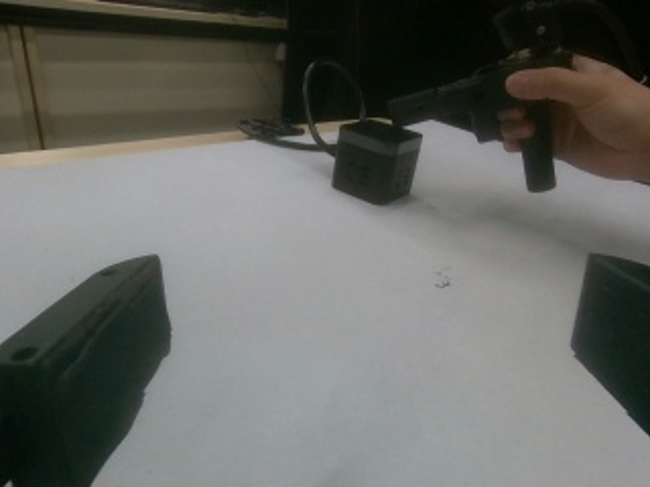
Could you tell me whether the black cube-shaped socket block seen at (378, 147) would fit into a gap 3 centimeters wide?
no
Estimate the camera's range to the black cube-shaped socket block seen at (378, 147). Reply in plain English.
About 36.6 centimeters from the camera.
